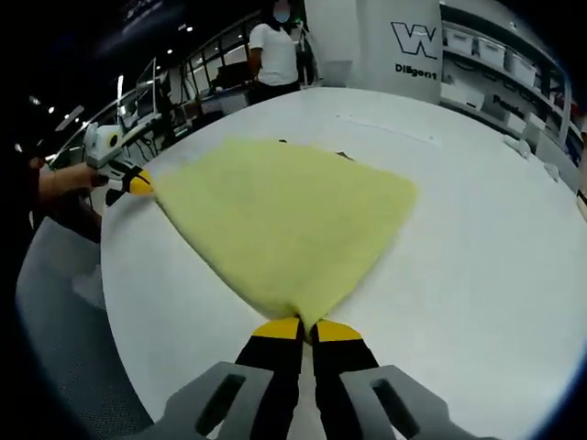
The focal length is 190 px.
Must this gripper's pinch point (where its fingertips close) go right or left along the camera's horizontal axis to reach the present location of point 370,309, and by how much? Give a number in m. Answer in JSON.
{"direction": "right", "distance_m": 0.036}

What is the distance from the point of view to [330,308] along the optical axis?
123 mm

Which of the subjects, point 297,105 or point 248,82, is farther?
point 248,82

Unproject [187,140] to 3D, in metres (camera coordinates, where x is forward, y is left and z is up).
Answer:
(0.505, 0.383, 0.293)

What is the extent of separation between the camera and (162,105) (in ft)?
5.82

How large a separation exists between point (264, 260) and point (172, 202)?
0.641 feet

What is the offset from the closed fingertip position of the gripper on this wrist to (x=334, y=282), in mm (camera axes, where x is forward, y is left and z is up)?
(8, -11, 17)

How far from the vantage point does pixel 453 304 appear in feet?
0.37

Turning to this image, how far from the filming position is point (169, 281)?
158 mm

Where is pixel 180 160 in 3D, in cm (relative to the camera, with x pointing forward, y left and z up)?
(38.1, 30.1, 16.8)

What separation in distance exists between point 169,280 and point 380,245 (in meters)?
0.21

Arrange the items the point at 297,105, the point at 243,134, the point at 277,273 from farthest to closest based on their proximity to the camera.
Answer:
1. the point at 297,105
2. the point at 243,134
3. the point at 277,273

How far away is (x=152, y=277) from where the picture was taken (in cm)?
16.3

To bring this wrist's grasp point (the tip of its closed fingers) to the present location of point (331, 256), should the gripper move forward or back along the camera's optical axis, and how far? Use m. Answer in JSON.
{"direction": "forward", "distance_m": 0.023}

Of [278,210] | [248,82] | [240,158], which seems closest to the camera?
[278,210]

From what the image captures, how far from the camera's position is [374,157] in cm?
26.7

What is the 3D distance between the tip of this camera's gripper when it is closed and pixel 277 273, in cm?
4.2

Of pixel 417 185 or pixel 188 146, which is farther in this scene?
pixel 188 146

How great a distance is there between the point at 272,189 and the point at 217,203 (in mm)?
69

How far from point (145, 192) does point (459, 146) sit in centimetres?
64.1

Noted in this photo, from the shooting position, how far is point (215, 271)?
0.16m

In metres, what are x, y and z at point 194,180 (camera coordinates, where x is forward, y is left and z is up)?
(0.268, 0.174, 0.079)

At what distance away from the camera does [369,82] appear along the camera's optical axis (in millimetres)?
1881

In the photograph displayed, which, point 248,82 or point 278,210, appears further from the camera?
point 248,82

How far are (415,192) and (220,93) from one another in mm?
2737

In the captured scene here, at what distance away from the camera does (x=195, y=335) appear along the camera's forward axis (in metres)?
0.12

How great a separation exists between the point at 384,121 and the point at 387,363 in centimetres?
47.8
